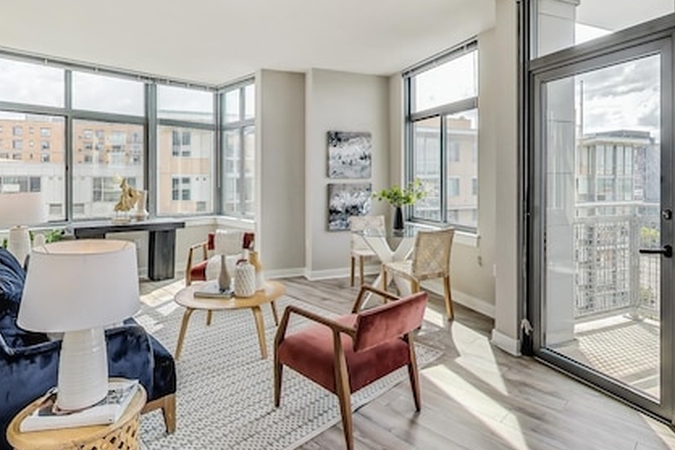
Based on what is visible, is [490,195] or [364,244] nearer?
[490,195]

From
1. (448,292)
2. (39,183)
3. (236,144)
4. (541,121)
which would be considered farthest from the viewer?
(236,144)

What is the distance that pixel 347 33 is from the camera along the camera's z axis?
4.40m

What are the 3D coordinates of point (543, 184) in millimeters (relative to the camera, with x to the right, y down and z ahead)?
(1506, -300, 3299)

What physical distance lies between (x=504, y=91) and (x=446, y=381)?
7.25 ft

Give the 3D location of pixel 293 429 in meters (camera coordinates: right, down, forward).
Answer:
(-0.24, 1.09, 2.46)

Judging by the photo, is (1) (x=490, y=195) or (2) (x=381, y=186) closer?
(1) (x=490, y=195)

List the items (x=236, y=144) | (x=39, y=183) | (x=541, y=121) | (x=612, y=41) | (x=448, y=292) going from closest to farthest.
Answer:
(x=612, y=41) → (x=541, y=121) → (x=448, y=292) → (x=39, y=183) → (x=236, y=144)

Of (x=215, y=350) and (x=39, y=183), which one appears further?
(x=39, y=183)

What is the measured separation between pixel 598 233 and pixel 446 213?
2406 millimetres

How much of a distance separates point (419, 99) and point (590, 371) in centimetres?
387

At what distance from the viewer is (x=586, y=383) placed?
116 inches

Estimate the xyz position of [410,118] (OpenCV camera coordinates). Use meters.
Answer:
(0.97, -1.41, 5.91)

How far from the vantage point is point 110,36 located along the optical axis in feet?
14.7

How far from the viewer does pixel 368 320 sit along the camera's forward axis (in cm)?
218

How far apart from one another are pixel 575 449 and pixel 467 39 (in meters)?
3.86

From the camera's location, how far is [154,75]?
6121mm

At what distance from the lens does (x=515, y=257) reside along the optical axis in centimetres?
344

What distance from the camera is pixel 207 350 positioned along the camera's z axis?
354cm

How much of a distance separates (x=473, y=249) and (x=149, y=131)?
459cm

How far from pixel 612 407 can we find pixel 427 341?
4.59 ft

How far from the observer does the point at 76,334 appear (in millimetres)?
1690

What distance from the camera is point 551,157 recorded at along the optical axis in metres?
3.26
